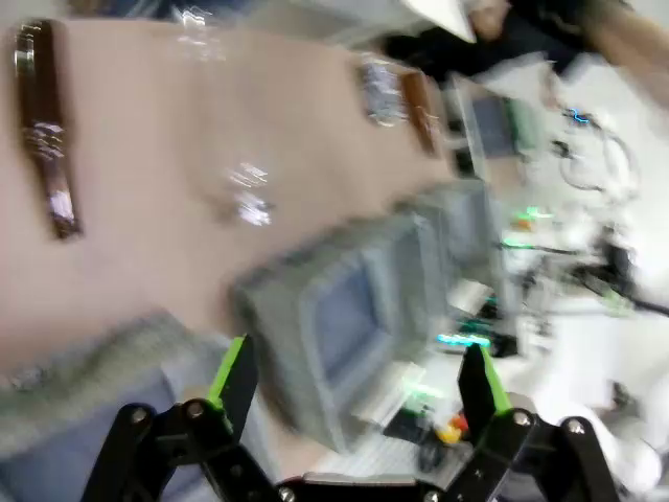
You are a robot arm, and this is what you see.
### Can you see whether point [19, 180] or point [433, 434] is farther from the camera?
point [433, 434]

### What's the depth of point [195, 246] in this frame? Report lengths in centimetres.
38.2 centimeters

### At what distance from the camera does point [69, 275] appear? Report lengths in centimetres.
27.7 centimeters

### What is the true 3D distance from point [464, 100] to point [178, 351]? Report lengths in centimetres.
175.1 centimeters

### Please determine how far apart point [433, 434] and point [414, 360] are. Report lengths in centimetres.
57.7 centimeters

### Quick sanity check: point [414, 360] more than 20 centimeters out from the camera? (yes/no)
yes

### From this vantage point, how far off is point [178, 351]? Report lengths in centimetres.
26.0 centimeters

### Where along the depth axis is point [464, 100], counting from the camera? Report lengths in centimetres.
162.7 centimeters

